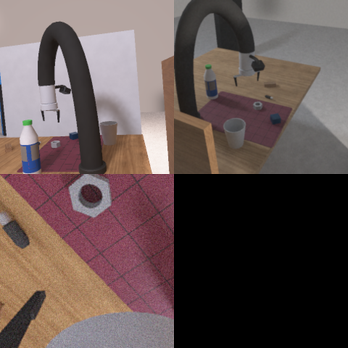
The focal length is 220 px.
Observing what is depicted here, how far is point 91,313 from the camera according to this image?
32.3 centimetres

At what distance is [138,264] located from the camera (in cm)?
27.2

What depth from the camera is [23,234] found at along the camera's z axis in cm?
26.1

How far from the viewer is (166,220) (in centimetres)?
23.8

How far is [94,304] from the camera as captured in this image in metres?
0.31

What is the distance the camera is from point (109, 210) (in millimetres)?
242
